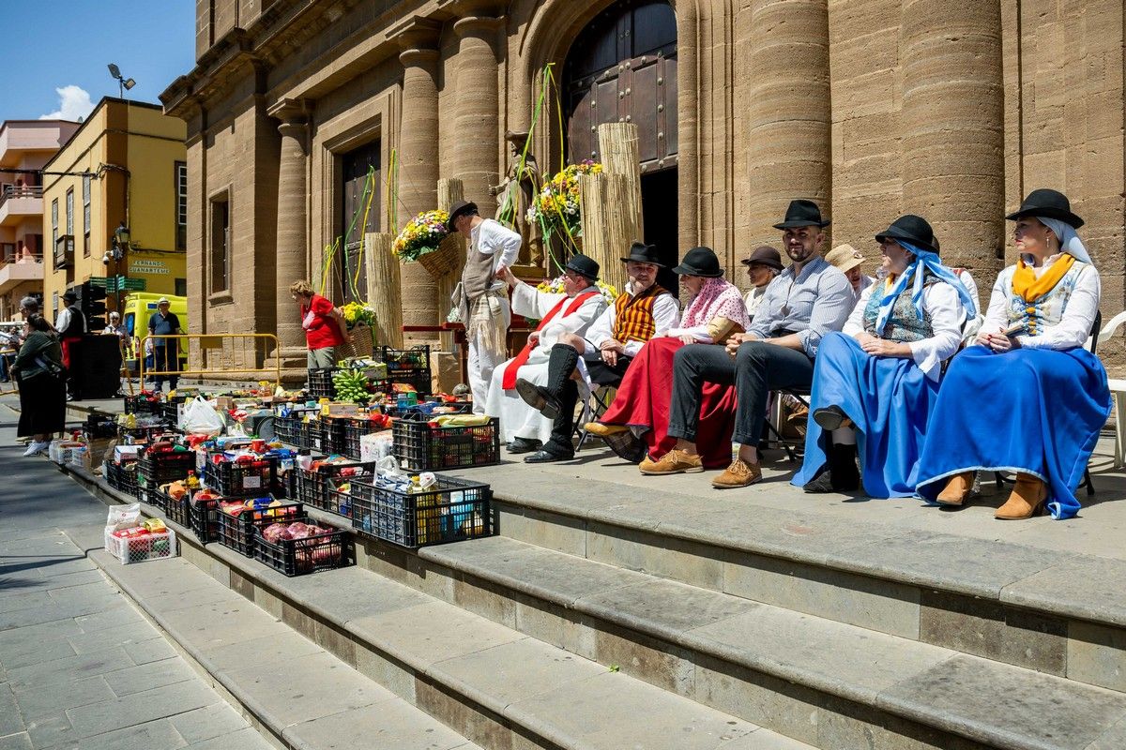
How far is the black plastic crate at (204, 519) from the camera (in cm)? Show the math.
Endpoints: (204, 495), (204, 543)
Physical size ≈ 32.2 cm
Size in the image = 543 - 495 = 48 px
Focal length ≈ 930 px
Distance = focal length · physical size / size in the image = 930 · 32.2 / 48 = 623.9 cm
